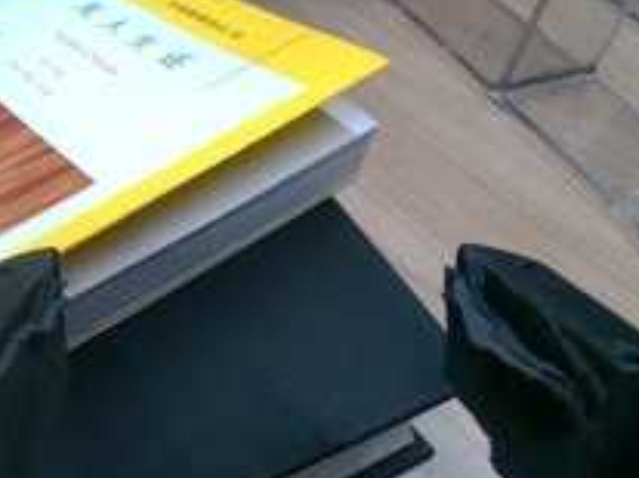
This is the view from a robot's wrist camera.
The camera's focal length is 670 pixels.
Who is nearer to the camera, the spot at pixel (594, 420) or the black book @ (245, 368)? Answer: the spot at pixel (594, 420)
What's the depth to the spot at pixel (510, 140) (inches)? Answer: 10.0 inches
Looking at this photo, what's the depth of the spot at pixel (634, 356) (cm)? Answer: 7.3 centimeters
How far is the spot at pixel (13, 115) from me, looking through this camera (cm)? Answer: 13.0 centimeters
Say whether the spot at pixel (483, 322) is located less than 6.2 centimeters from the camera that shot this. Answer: nope
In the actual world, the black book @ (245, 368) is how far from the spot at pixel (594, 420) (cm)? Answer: 7.1 centimeters
